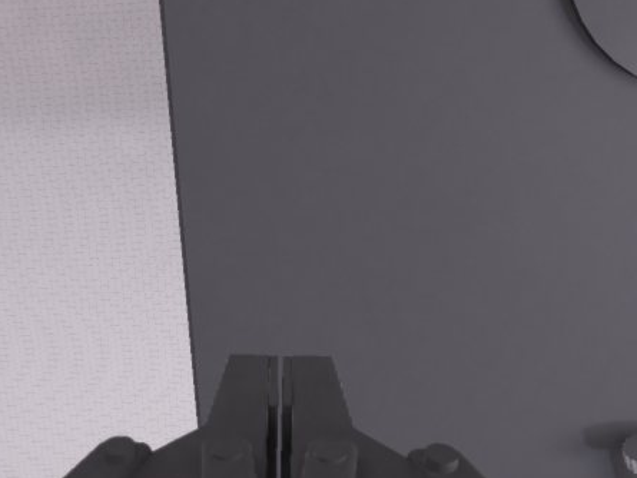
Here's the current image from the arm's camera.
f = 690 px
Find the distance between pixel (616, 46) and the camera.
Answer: 0.229 metres.
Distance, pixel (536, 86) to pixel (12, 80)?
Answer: 0.942 metres.
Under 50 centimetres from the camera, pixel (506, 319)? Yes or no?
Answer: Yes.
